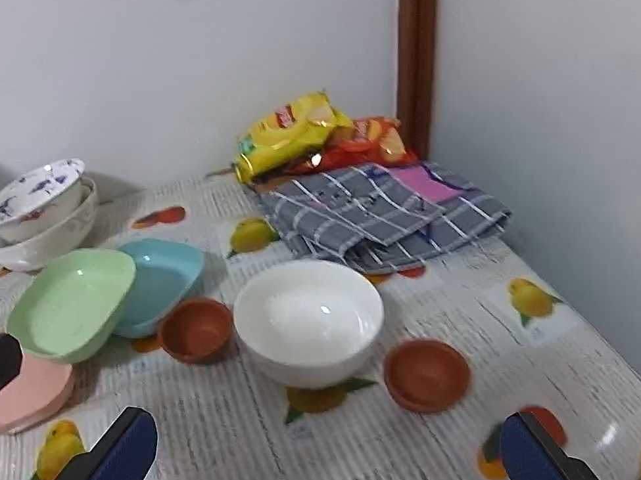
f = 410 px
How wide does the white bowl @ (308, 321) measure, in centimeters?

11.9 centimeters

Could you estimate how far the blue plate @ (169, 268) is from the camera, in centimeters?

45.3 centimeters

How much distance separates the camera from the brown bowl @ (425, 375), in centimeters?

33.9 centimeters

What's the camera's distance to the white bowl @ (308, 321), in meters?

0.383 meters

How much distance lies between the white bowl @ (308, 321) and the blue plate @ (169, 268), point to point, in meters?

0.191 meters

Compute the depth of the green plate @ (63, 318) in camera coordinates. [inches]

14.1 inches

